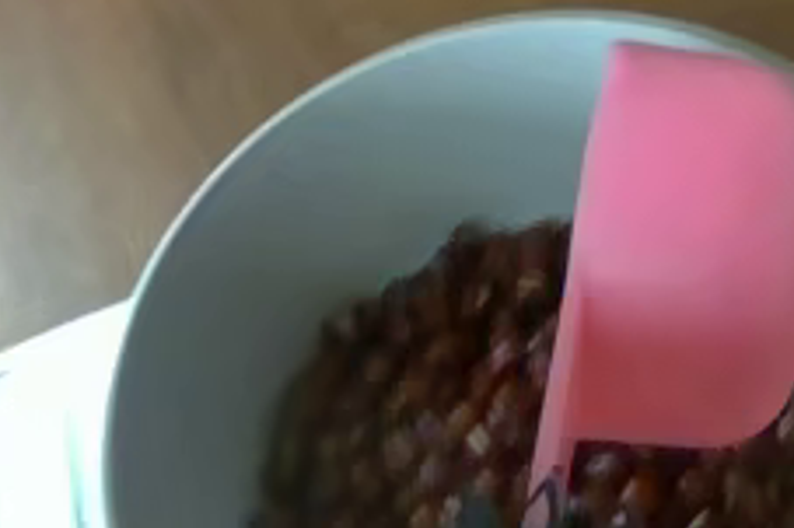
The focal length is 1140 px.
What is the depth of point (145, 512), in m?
0.15
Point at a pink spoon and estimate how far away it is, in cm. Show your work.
Location: (701, 162)
Edge pixels: (661, 442), (727, 56)
Apparent span = √((727 − 661)² + (442 − 56)²) = 392 px
Actual span ≈ 4.2 cm
Distance from the camera = focal length × actual span / apparent span = 1140 × 4.2 / 392 = 12.2 cm
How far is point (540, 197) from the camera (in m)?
0.21
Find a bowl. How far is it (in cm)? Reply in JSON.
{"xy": [428, 141], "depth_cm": 19.3}
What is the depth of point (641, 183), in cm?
11.8
